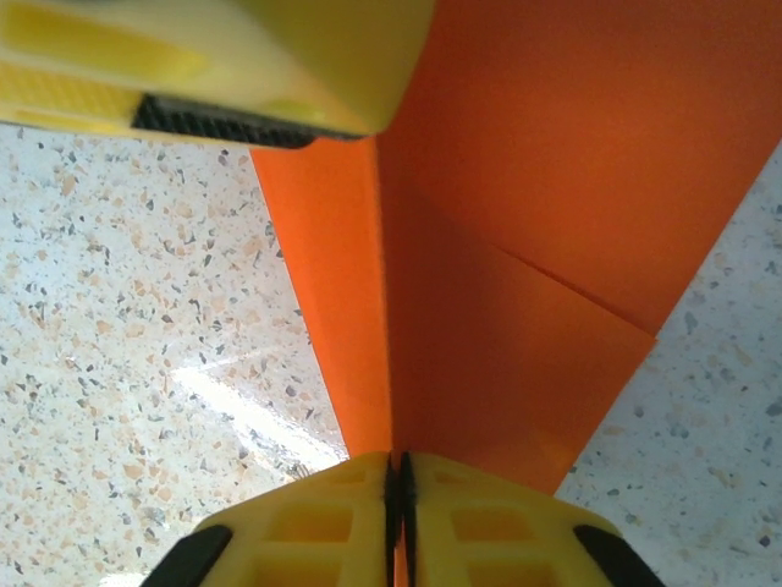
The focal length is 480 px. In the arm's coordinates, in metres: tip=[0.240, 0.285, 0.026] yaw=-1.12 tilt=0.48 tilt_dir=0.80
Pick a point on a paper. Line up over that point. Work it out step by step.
Paper: at (513, 245)
Where the gripper would land: (409, 454)
Error right in the picture ≈ 0.023 m
Error up in the picture ≈ 0.045 m
Picture right, in the arm's axes = (cos(yaw), sin(yaw)) = (cos(-1.12), sin(-1.12)) = (0.436, -0.900)
Picture up, in the arm's axes = (-sin(yaw), cos(yaw)) = (0.900, 0.436)
Move = error right · picture right + error up · picture up = 0.023 · (0.436, -0.900) + 0.045 · (0.900, 0.436) = (0.051, -0.001) m
Goal = tip + move = (0.240, 0.285) + (0.051, -0.001) = (0.291, 0.284) m
Distance to move = √(0.051² + (-0.001)²) = 0.051 m
Lined up before the move (within 0.02 m)? 0.051 ≥ 0.02, so no
